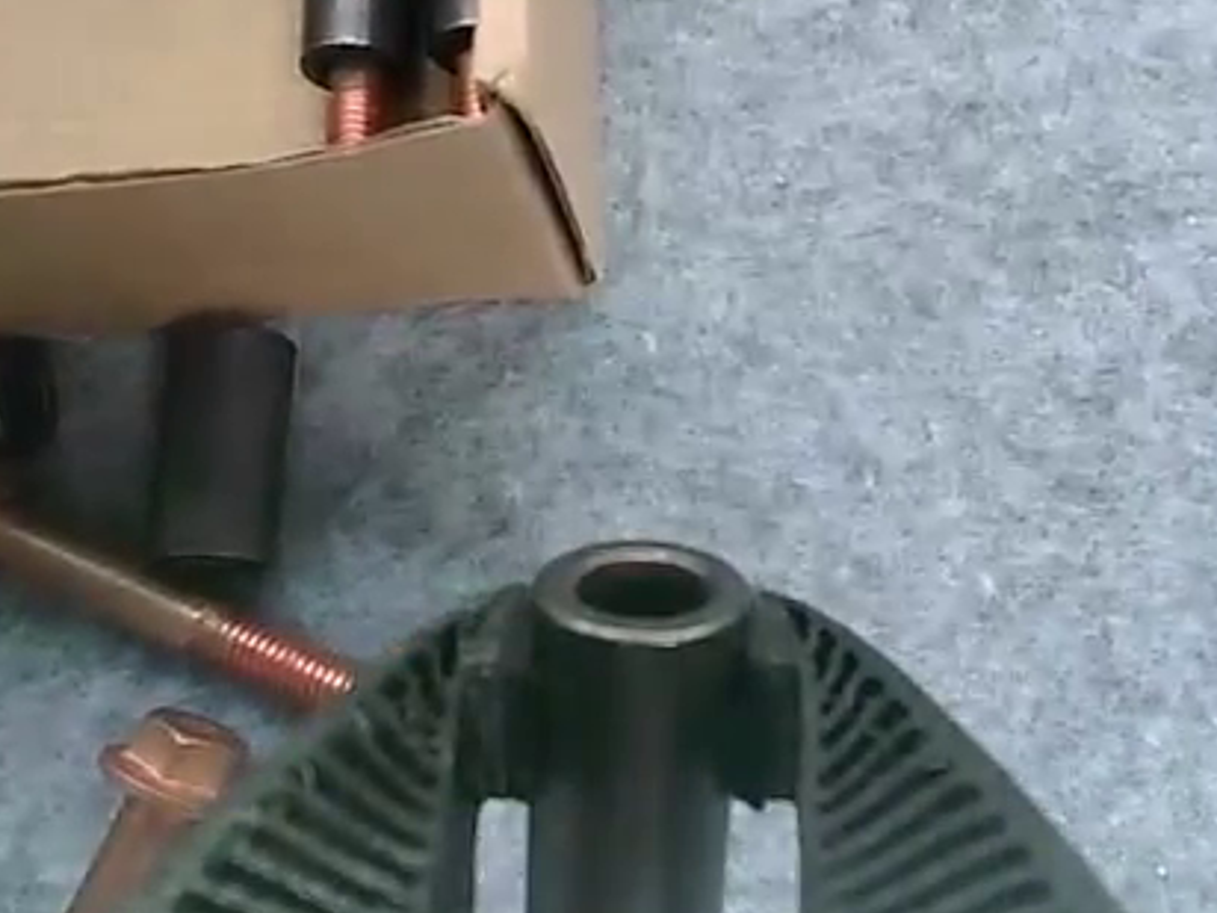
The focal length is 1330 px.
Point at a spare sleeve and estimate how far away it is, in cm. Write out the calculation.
Pixel: (220, 453)
Opposite edges: (212, 591), (229, 317)
Span in the image = √((229 - 212)² + (591 - 317)²) = 275 px
Actual span ≈ 4.0 cm
Distance = focal length × actual span / span in the image = 1330 × 4.0 / 275 = 19.3 cm
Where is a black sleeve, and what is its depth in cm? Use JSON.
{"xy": [621, 846], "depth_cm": 11.7}
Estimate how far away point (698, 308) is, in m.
0.21
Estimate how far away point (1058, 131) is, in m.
0.22
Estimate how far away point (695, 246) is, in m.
0.21
